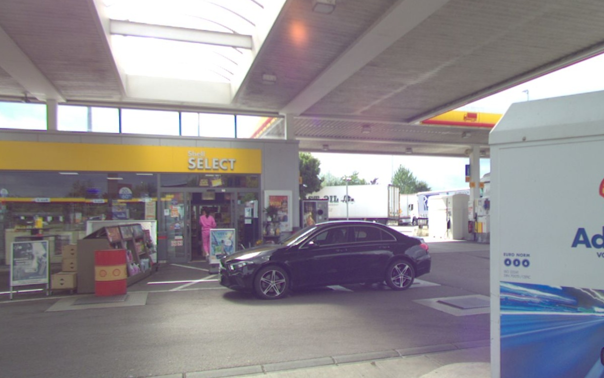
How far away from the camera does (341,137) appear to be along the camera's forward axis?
75.3ft

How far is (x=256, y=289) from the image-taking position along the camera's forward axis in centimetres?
950

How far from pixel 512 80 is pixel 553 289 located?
26.0ft

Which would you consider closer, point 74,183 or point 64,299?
point 64,299

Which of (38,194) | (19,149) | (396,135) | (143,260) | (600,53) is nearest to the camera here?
(600,53)

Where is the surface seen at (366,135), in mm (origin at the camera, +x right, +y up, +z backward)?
(2954, 2343, -22455)

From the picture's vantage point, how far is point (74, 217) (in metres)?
23.3

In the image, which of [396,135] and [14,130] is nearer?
[14,130]

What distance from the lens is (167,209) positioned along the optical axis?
17.0 m

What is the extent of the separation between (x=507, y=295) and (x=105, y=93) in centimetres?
1236

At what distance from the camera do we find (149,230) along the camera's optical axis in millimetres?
15550

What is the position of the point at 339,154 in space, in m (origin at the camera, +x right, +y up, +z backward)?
(2.21, 1.88, -28.64)

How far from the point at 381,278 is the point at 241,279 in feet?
9.33

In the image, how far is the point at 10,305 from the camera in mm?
9981

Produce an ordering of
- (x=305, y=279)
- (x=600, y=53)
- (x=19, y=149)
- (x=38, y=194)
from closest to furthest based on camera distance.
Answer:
(x=600, y=53), (x=305, y=279), (x=19, y=149), (x=38, y=194)

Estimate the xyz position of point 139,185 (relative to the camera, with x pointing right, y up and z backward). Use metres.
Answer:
(-7.47, 0.10, -24.33)

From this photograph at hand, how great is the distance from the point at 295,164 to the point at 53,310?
9.91 metres

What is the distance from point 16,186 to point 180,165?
8.08m

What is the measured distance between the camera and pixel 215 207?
75.2ft

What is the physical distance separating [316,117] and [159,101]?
17.6ft

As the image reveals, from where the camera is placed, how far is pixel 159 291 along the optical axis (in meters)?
11.1

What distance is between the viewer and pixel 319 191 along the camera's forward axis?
45.9 metres

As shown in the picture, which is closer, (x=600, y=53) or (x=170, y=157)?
(x=600, y=53)
